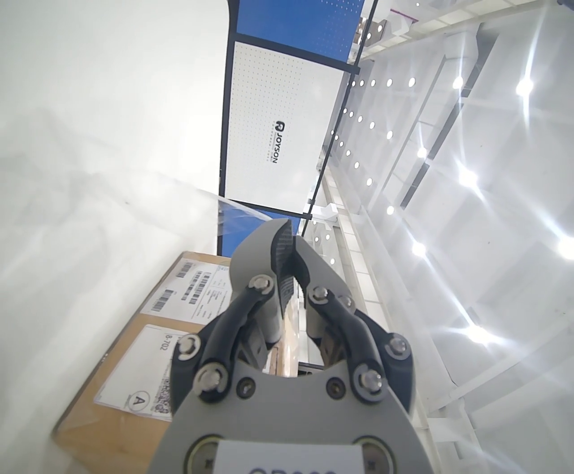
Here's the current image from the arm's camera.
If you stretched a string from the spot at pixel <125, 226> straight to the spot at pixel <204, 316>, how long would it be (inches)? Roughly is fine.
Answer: about 5 in
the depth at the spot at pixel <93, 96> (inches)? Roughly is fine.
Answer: about 5 in
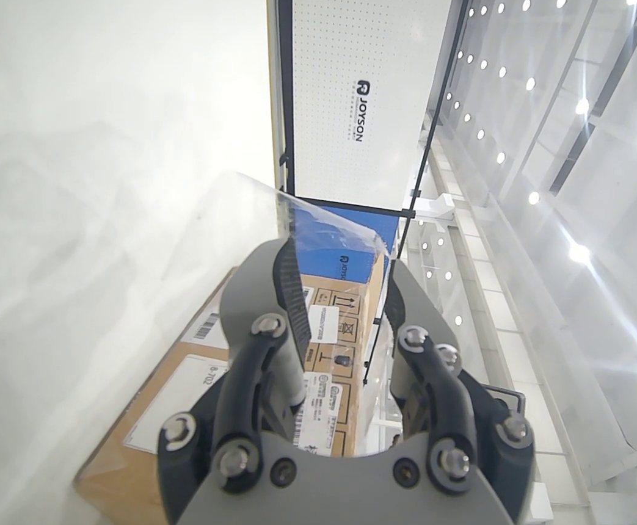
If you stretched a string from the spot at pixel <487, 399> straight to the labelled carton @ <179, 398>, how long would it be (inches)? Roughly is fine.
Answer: about 8 in
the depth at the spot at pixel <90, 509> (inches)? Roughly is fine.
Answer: about 7 in
